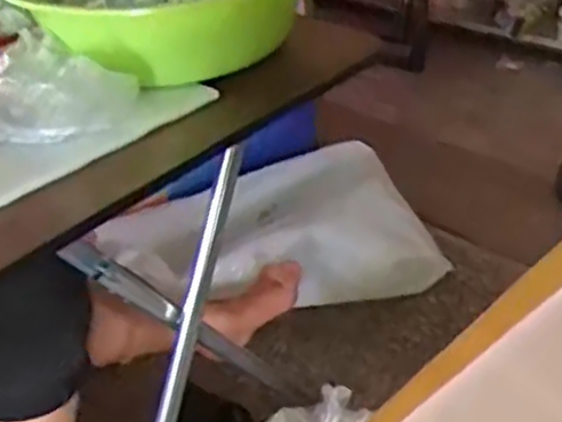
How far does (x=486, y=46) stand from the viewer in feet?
7.459

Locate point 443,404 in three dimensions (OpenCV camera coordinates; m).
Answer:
(0.078, 0.093, 0.388)

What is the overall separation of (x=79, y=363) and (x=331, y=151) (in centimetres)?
90.5

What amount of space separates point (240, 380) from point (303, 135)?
55.8cm

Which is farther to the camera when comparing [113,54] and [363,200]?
[363,200]

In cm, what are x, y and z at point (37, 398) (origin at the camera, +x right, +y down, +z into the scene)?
(-27.5, 21.2, 93.4)

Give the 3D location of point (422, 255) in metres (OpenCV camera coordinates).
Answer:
(0.273, 0.086, 1.560)

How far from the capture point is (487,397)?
15.31 inches

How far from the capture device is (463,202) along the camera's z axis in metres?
2.039

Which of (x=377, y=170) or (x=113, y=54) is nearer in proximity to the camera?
(x=113, y=54)

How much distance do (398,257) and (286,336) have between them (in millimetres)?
262

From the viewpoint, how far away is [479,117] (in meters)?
2.059

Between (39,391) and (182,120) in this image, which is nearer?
(182,120)

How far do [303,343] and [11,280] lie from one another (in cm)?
76.2

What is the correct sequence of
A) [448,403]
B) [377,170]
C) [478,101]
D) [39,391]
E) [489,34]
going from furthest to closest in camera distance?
[489,34] → [478,101] → [377,170] → [39,391] → [448,403]

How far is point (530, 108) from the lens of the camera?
6.660 ft

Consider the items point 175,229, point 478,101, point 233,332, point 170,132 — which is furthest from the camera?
point 478,101

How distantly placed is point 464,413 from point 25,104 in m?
0.489

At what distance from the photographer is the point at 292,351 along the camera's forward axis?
4.859ft

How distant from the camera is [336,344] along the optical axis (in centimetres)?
151.7

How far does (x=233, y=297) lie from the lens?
1.363 m

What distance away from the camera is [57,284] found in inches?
33.59

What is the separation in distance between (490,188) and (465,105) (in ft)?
0.741
